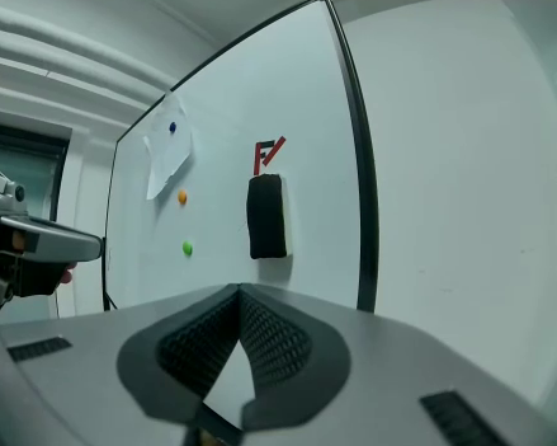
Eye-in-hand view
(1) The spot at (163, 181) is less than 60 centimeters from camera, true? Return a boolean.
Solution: true
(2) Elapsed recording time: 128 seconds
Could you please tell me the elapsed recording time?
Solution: 128 seconds
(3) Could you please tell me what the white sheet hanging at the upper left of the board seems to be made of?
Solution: It seems to be made of paper.
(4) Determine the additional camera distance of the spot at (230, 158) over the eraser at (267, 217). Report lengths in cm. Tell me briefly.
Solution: Estimated 8.1 centimeters.
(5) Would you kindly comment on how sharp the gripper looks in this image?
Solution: The gripper in the foreground looks somewhat blurry.
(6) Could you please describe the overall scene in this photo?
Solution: A gripper's dark, textured fingers are in the foreground, facing a whiteboard with a black frame on a pale wall. On the board are a black and white eraser, some red and black strips, a piece of white paper and a few colourful round magnets. Part of another mechanical device and a window-like opening can be seen on the left.
